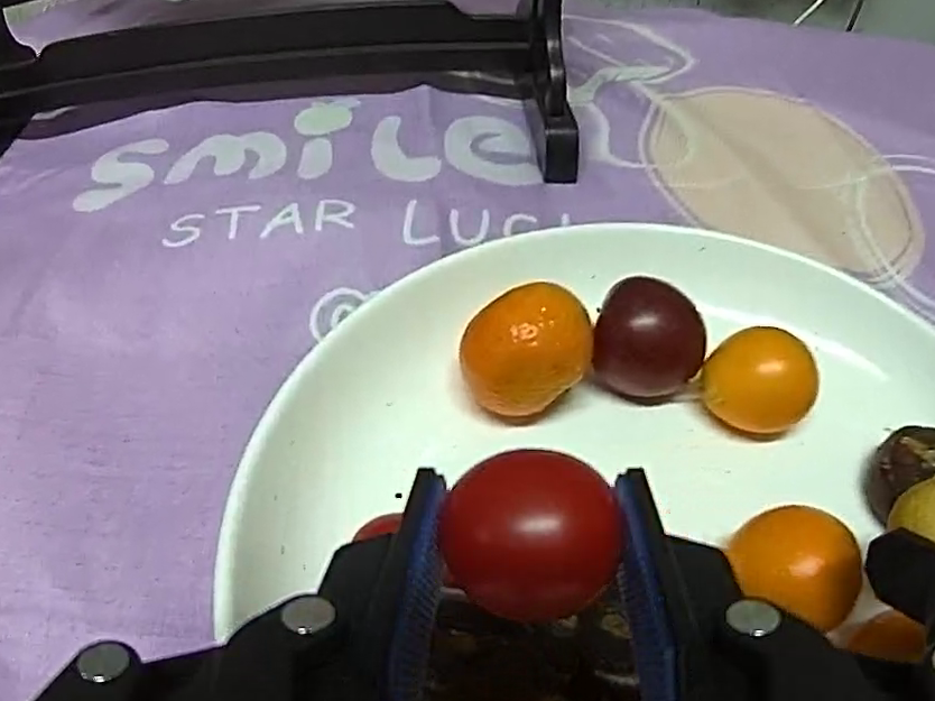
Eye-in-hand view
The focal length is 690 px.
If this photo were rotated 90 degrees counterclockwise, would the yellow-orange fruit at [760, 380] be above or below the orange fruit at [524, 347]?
Above
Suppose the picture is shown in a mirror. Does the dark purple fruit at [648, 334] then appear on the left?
Yes
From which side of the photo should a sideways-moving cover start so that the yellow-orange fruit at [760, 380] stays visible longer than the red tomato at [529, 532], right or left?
Left
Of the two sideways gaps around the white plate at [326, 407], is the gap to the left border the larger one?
No
